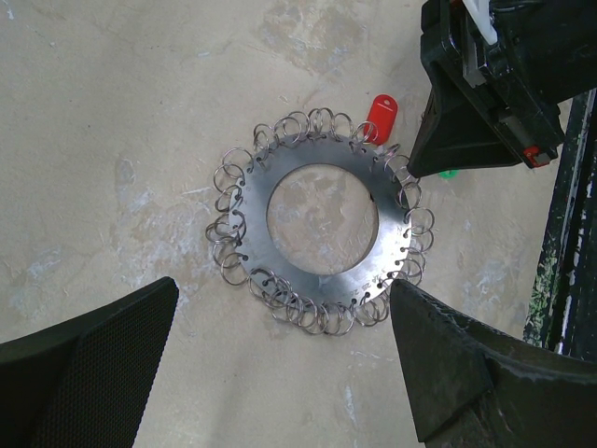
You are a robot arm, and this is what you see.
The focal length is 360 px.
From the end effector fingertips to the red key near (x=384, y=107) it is 21.6 cm.
